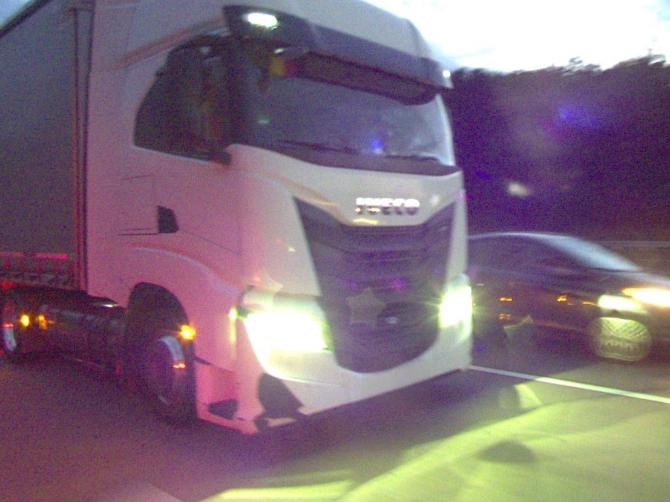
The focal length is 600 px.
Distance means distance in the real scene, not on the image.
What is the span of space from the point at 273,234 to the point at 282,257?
28cm

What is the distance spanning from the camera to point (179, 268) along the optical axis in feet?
18.9

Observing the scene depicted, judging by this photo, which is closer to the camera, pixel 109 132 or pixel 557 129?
pixel 109 132

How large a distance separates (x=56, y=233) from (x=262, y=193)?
2040 mm

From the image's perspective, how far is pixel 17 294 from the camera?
27.2 ft

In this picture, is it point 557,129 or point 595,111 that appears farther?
point 557,129

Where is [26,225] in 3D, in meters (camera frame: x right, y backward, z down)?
(-3.38, -7.20, -0.29)

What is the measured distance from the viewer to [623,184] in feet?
122

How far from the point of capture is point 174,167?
5845 millimetres

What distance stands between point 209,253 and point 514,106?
1556 inches

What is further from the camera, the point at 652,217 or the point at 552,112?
the point at 552,112

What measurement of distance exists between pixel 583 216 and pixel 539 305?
34.7m

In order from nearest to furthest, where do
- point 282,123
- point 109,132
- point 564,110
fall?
point 109,132, point 282,123, point 564,110

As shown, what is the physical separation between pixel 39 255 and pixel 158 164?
1.98 metres

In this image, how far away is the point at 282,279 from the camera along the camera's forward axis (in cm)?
652

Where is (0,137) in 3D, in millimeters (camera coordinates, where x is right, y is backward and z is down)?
(-4026, -7901, -1360)

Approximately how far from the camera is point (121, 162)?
18.7 ft

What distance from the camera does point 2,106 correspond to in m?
7.80

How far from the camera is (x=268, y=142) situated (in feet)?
21.7

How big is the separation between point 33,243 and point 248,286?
2533 mm

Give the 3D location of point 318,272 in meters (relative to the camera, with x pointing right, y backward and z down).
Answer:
(-0.17, -6.91, 0.23)

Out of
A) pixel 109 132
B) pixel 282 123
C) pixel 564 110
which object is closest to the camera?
pixel 109 132

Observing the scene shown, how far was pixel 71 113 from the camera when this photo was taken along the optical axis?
5.75 meters
